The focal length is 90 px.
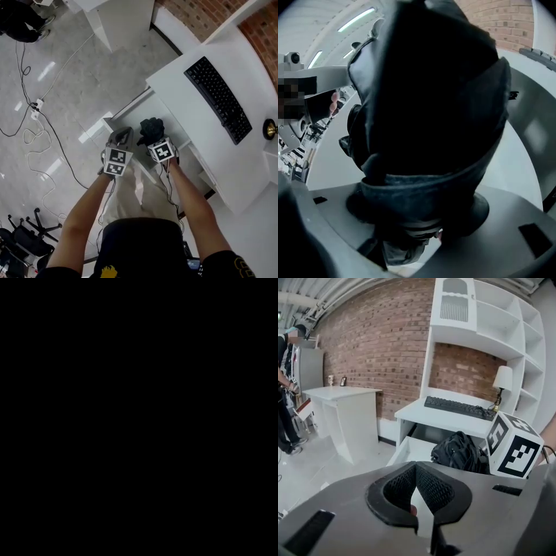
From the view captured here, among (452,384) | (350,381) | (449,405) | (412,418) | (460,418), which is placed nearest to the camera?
(412,418)

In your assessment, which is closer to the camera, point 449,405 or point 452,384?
point 449,405

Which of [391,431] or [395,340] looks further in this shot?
[391,431]

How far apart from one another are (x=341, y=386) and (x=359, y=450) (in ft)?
3.414

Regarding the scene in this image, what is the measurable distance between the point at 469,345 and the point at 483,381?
35.8cm

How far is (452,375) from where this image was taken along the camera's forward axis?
764mm

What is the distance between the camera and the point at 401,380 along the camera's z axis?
905 millimetres

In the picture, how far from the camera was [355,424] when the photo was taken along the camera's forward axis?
72.3 centimetres

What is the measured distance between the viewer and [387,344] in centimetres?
78.9

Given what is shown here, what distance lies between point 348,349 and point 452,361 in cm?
145.1

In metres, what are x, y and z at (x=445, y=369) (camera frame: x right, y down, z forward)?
(0.275, -0.456, 0.761)

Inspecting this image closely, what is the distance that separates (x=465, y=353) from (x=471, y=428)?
2.621 ft

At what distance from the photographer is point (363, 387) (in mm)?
1047

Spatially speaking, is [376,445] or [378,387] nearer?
[378,387]

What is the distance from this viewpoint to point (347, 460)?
80.6 cm

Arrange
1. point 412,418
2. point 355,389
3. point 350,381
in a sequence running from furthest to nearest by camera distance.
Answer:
point 350,381 > point 355,389 > point 412,418

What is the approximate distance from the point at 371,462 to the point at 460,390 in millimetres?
1246

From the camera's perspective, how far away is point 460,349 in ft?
2.155

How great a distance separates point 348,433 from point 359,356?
1025 millimetres

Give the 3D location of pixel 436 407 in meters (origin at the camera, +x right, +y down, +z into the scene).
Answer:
(0.091, -0.047, 0.403)

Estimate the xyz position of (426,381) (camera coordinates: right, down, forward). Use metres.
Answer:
(0.075, -0.277, 0.654)

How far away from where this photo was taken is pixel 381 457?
0.977m

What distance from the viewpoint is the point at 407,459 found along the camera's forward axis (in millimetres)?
359
